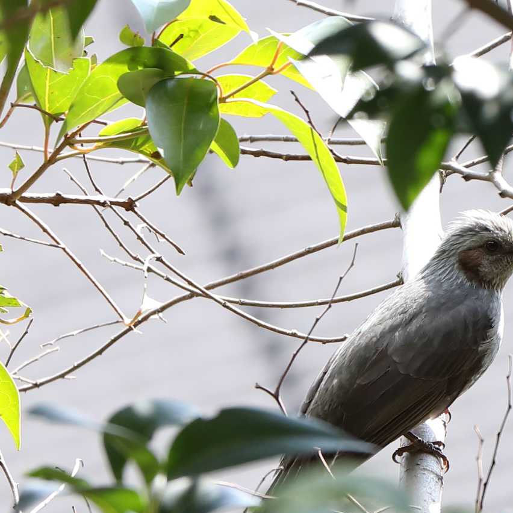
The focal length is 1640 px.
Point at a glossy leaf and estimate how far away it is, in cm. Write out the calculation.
Pixel: (253, 440)
Opposite edges: (171, 447), (369, 445)
Span in pixels = √((369 - 171)² + (447 - 445)²) = 198 px
Actual span ≈ 7.5 cm
Distance from the camera = focal length · actual span / span in pixels = 1640 · 7.5 / 198 = 62.1 cm
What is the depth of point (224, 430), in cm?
61.8
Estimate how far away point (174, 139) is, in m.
0.939
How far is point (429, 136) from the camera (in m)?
0.656
